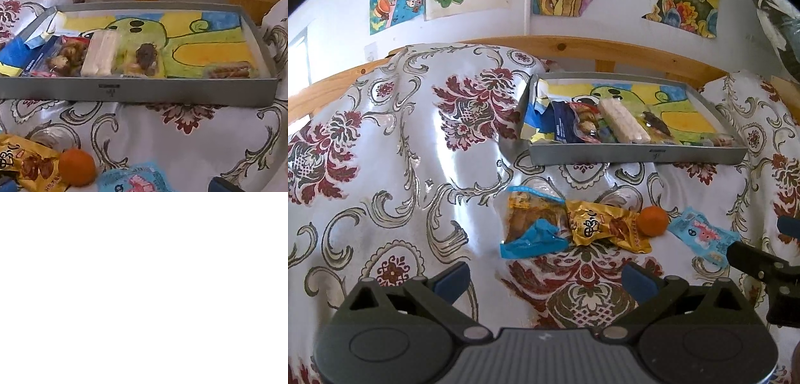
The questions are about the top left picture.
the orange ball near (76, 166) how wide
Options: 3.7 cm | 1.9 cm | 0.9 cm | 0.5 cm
3.7 cm
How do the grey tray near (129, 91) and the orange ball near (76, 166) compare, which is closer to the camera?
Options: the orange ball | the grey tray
the orange ball
